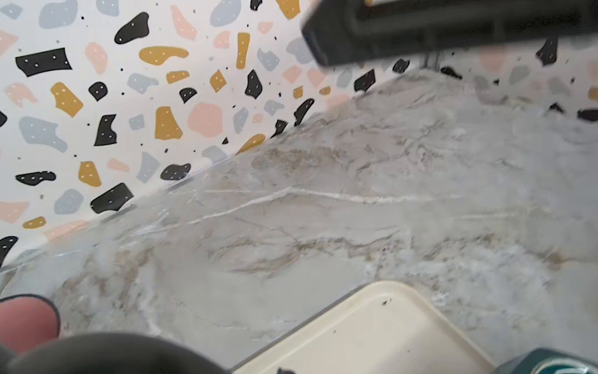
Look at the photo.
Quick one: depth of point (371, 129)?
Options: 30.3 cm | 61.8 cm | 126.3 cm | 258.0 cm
61.8 cm

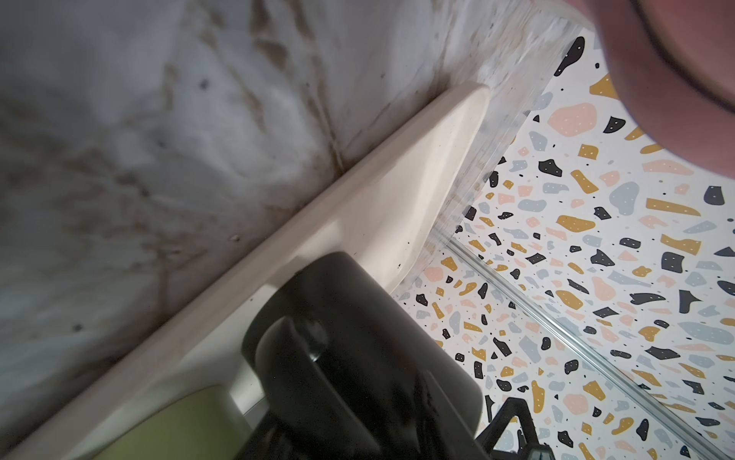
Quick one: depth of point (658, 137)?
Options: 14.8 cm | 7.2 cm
7.2 cm

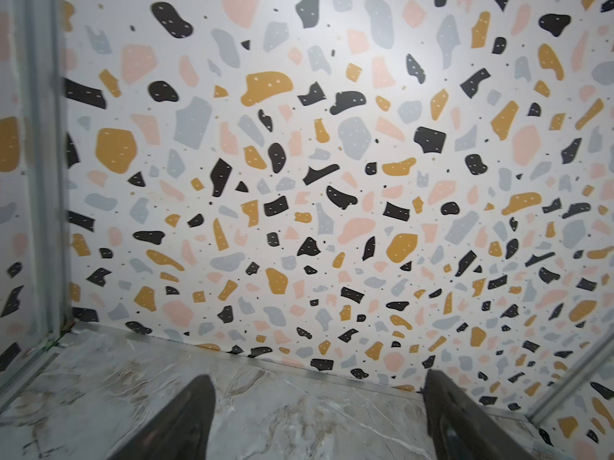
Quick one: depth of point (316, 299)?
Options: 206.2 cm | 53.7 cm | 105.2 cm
53.7 cm

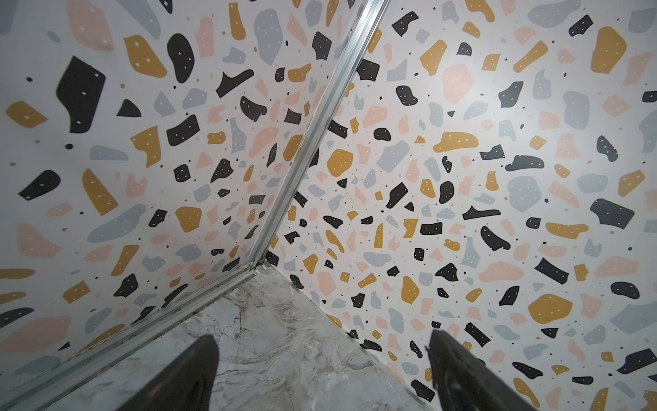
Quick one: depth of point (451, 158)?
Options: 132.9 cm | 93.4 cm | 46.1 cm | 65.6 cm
46.1 cm

